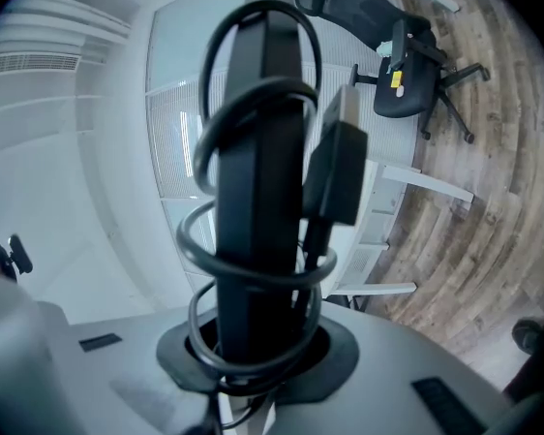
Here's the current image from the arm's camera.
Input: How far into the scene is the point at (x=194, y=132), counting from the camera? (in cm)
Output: 97.5 cm.
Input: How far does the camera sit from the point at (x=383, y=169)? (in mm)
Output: About 456 mm.
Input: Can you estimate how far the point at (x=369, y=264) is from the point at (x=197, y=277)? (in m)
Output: I get 2.140 m.
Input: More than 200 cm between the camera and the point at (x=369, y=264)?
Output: no
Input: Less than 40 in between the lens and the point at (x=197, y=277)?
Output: no
